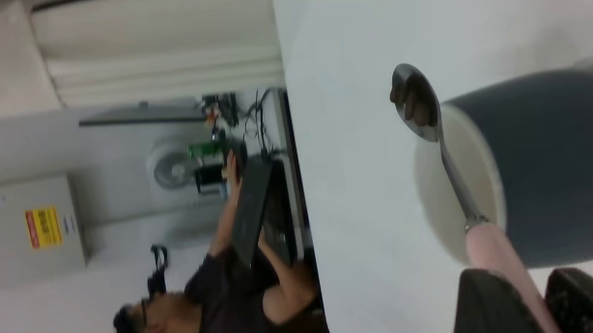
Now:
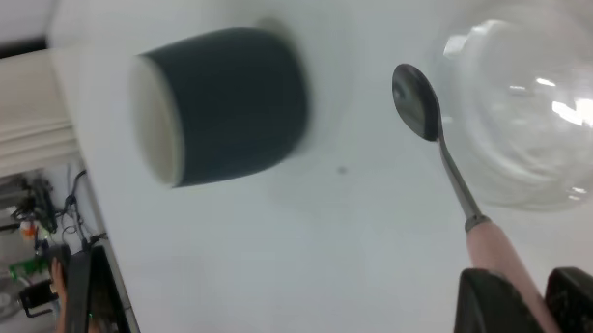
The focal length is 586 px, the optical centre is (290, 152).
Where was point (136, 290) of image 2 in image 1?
[322, 236]
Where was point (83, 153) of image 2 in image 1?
[286, 85]
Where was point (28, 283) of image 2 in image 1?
[202, 162]
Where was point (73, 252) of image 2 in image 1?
[250, 153]
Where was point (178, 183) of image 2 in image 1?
hidden
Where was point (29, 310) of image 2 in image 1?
[200, 186]
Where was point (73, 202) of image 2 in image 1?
[259, 110]
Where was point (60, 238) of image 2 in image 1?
[240, 137]
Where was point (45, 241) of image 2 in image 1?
[223, 130]
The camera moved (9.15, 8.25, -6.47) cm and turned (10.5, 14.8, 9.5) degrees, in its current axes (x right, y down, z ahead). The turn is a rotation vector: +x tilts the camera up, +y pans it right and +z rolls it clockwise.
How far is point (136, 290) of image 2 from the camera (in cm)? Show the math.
Same point in image 1: (322, 236)
Lens distortion: small
Without the rotation = (322, 236) rotated by (-10.5, -14.8, -9.5) degrees = (191, 358)
Parallax in y = 358 - 290 = 68 px
Pixels from centre = 358 - 152 = 206 px
Depth = (focal length * move down - pixels from centre * move ahead) / parallax = (586 * 8.25 - 206 * (-6.47)) / 68 = (4834.5 - (-1332.82)) / 68 = 6167.32 / 68 = 90.7 cm
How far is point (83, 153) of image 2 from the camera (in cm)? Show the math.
Same point in image 1: (286, 85)
Lens distortion: small
Without the rotation = (286, 85) rotated by (-10.5, -14.8, -9.5) degrees = (129, 207)
Parallax in y = 207 - 153 = 54 px
Pixels from centre = 207 - 152 = 55 px
Depth = (focal length * move down - pixels from centre * move ahead) / parallax = (586 * 8.25 - 55 * (-6.47)) / 54 = (4834.5 - (-355.85)) / 54 = 5190.35 / 54 = 96.1 cm
